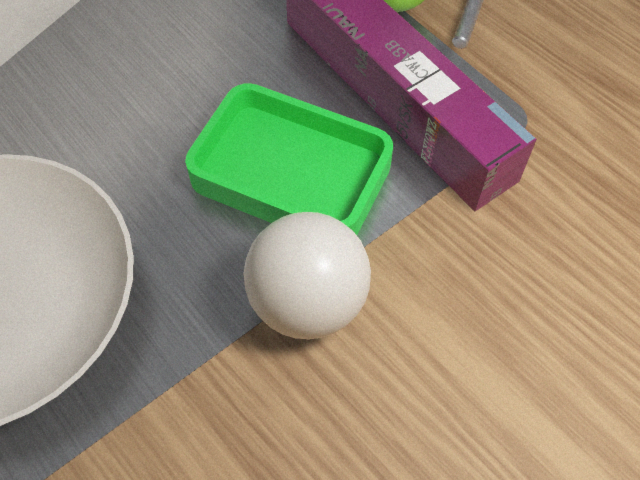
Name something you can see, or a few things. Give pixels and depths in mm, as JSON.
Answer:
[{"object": "tray", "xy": [288, 158], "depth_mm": 477}]

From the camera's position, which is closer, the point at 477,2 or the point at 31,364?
the point at 31,364

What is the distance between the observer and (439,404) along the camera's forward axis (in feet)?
1.32

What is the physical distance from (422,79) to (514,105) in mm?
82

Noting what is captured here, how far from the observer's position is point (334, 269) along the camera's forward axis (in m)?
0.37

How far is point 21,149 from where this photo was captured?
48.4 cm

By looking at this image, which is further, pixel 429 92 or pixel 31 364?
pixel 429 92

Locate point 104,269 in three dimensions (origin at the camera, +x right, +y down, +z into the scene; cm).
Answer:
(-12.0, 1.6, 42.5)

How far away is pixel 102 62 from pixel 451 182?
0.823ft

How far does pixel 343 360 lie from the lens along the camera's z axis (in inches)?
16.31

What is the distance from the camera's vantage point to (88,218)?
43.8 centimetres

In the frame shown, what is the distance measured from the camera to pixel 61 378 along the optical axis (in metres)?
0.39

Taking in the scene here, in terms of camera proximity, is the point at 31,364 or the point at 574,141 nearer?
the point at 31,364

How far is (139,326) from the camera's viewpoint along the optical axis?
1.388ft

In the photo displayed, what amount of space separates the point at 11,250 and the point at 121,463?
14.4 centimetres

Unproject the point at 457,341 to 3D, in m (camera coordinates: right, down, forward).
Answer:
(0.076, 0.056, 0.420)

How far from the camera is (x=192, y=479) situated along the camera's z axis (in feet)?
1.25

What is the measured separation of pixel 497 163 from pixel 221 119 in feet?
0.56
